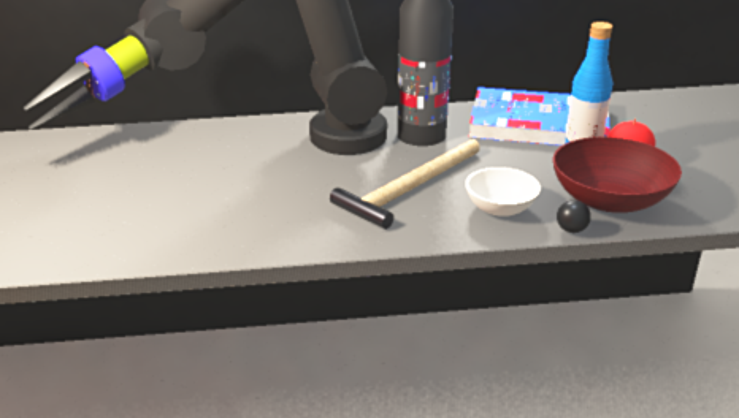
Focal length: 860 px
Operator: Which one's further back, the surface at (386, 390) or the book near (522, 116)? Answer in a sentence.
Robot: The surface at (386, 390) is the more distant one.
Operator: So how far away from us is the ball near (573, 216) in this picture? No need to be exact. Tell me briefly.
Robot: Maybe 1.2 m.
Operator: I'd like the distance from the camera to the bowl near (501, 190). No need to be exact. Tell me briefly.
Robot: 1.4 m or so.
Operator: How long would a straight line from the book near (522, 116) to the bottle near (592, 89) be? No need to be exact. Answer in a sentence.
Robot: That's roughly 0.2 m.
Operator: What's the as-the-crow-flies distance from the surface at (389, 341) to the surface at (479, 186)? No need to be exact. Tell me briefly.
Robot: Close to 0.9 m.
Operator: Which is nearer to the camera, would you say: the bottle near (592, 89) or the surface at (389, 341)? Answer in a sentence.
Robot: The bottle near (592, 89) is in front.
